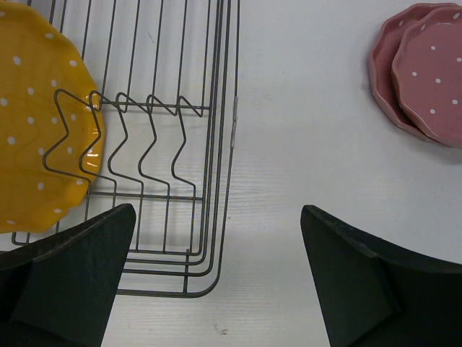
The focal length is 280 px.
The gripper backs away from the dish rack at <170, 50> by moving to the right.
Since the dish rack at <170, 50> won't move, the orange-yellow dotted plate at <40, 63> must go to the right in the image to meet it.
